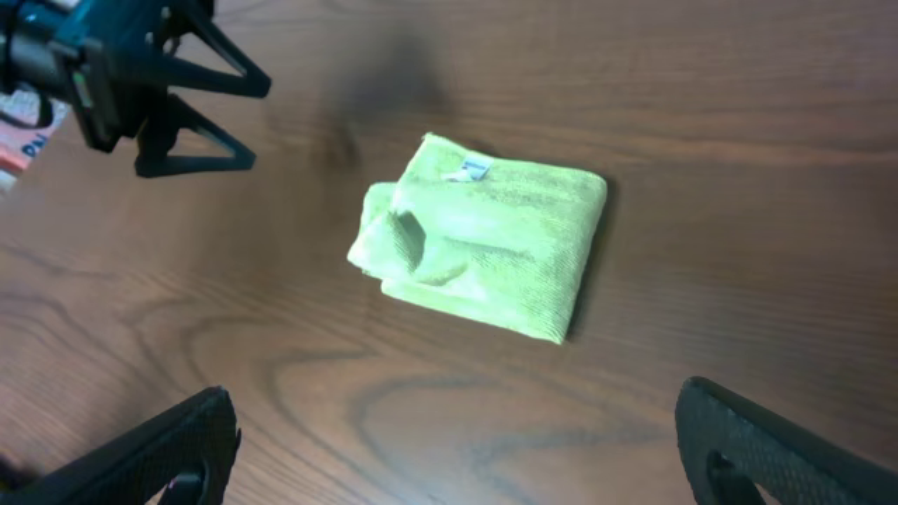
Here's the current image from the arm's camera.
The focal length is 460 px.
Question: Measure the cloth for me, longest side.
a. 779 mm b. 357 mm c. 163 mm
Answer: c

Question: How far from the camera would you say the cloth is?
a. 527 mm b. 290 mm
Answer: b

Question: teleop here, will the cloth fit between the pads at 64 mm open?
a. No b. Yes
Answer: a

